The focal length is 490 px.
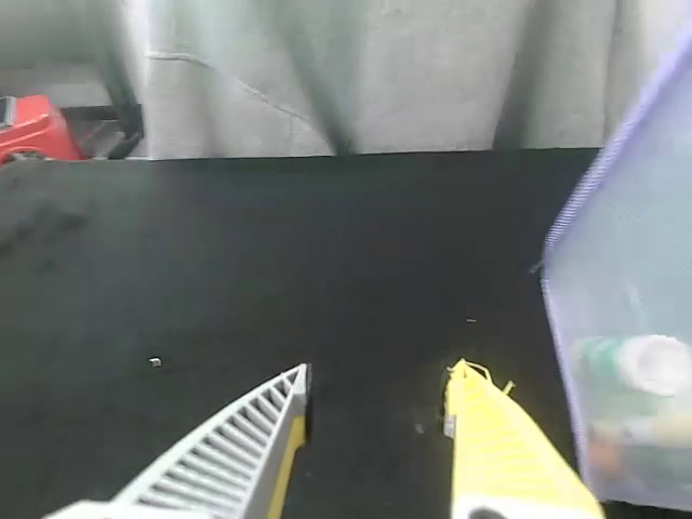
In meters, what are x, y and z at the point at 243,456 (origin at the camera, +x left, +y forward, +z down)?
(0.016, 0.089, 0.037)

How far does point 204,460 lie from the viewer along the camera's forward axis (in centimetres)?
8.8

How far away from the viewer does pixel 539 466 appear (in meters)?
0.09

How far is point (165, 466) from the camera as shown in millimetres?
85

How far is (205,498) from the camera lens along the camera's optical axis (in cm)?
8.0

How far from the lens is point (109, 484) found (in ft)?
0.85

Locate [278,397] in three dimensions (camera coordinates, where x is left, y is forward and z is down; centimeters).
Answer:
(1.2, 10.8, 3.2)

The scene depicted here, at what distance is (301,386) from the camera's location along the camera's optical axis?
0.369ft

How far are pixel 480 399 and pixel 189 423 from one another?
0.22m

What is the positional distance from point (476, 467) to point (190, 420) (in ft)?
0.75

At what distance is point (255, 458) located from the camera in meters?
0.09

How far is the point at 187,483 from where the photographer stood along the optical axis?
0.08 metres

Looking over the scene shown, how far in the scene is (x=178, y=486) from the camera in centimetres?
8.1

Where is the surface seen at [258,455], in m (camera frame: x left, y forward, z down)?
(0.014, 0.092, 0.038)
